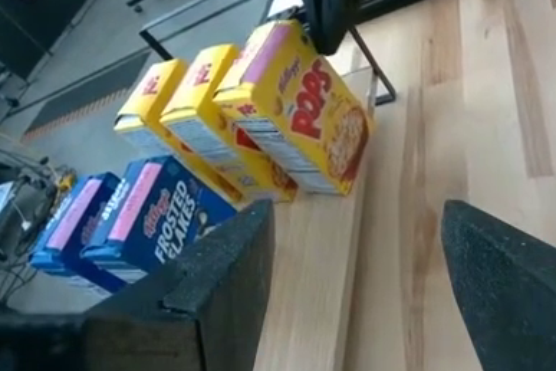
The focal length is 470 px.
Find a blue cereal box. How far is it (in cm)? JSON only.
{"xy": [164, 210], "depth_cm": 29.4}
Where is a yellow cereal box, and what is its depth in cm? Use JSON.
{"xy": [196, 121], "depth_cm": 32.9}
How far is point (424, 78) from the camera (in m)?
0.469
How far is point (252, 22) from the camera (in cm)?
297.9
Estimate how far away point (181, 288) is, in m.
0.064
